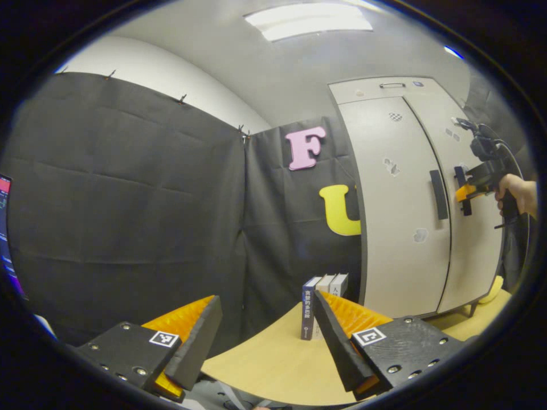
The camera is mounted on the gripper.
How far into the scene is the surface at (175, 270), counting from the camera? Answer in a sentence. Seen from the camera, the surface at (175, 270) lies at a depth of 0.698 metres.
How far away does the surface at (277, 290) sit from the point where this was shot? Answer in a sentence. In this image, the depth of the surface at (277, 290) is roughly 1.082 metres.
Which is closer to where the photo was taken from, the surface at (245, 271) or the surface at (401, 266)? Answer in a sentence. In the depth comparison of the surface at (245, 271) and the surface at (401, 266), the closer one is the surface at (401, 266).
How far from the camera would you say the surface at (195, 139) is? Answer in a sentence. Seen from the camera, the surface at (195, 139) lies at a depth of 0.935 metres.
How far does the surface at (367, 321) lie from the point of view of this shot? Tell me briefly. The surface at (367, 321) is at a depth of 0.080 metres.
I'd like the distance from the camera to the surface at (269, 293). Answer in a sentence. Seen from the camera, the surface at (269, 293) lies at a depth of 1.087 metres.
